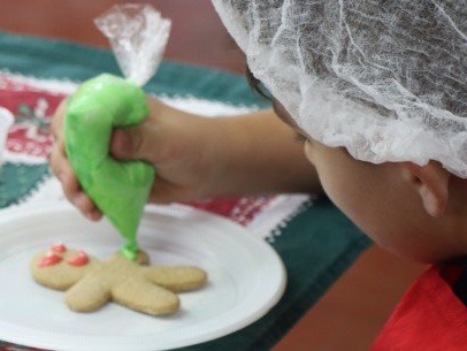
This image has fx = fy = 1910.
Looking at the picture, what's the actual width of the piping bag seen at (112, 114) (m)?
0.05m
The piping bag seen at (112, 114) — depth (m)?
1.27m
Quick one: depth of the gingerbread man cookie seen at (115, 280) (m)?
1.23m
